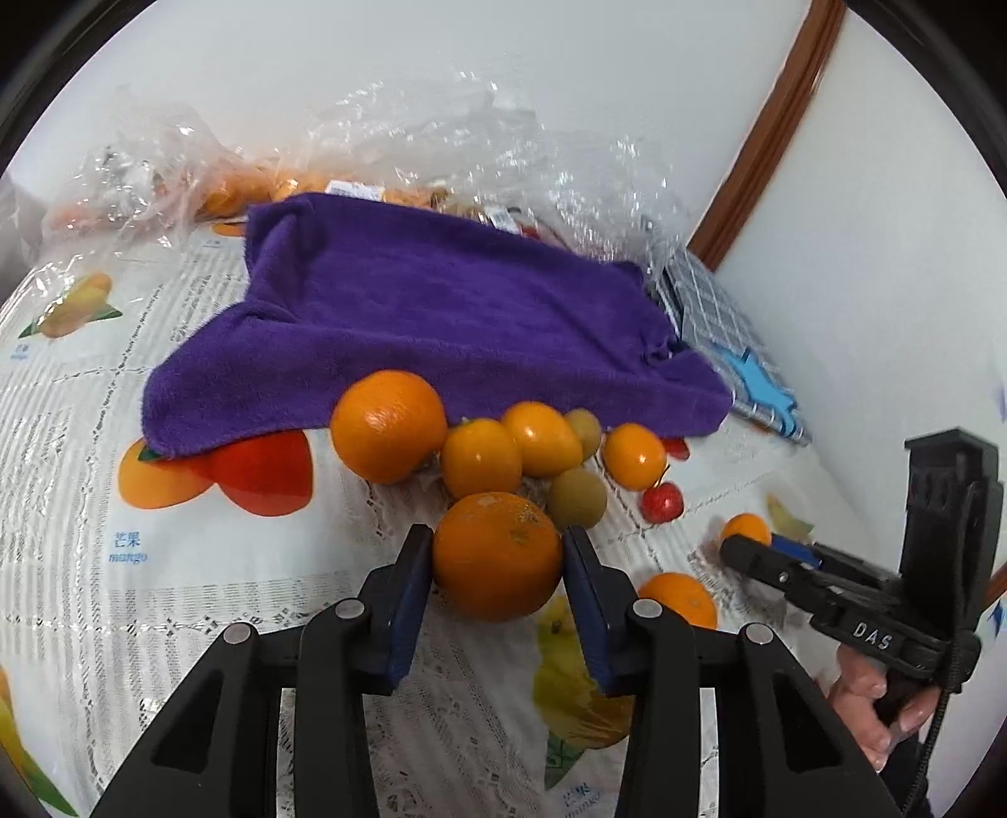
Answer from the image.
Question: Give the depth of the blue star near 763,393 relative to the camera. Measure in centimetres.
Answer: 38.0

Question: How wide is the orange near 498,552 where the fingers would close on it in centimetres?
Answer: 3.7

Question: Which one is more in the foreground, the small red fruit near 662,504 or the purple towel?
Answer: small red fruit

